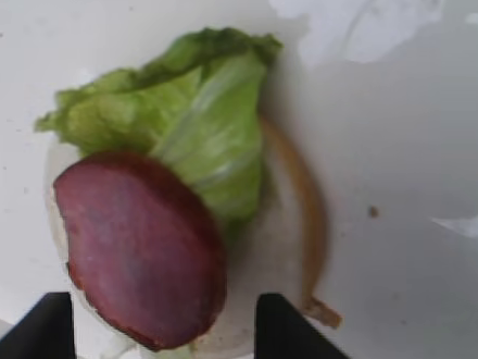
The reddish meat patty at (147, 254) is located 0.022 meters from the end effector's fingertips.
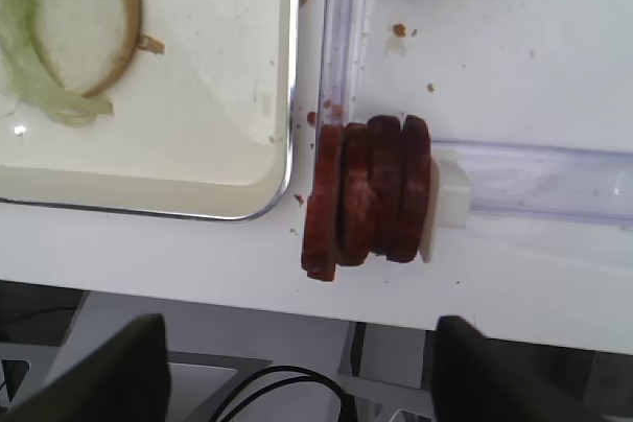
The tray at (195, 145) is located 0.156 meters from the end effector's fingertips.
